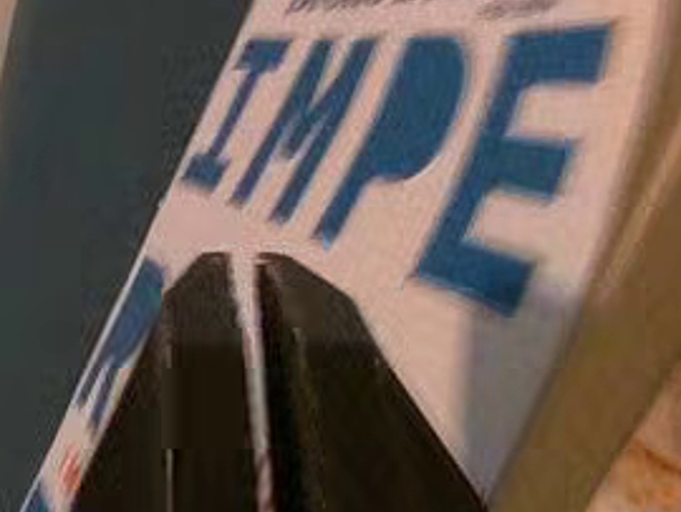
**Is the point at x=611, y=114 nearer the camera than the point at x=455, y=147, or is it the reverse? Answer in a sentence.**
Comparing the point at x=611, y=114 with the point at x=455, y=147, the nearer to the camera is the point at x=611, y=114.

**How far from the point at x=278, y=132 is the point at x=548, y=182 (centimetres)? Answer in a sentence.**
Going straight from the point at x=548, y=182 to the point at x=278, y=132 covers 9.2 cm.

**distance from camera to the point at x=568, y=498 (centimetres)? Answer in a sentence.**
The point at x=568, y=498 lies at roughly 12.2 cm from the camera.

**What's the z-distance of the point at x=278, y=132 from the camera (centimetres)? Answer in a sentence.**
The distance between the lens and the point at x=278, y=132 is 21.2 cm.

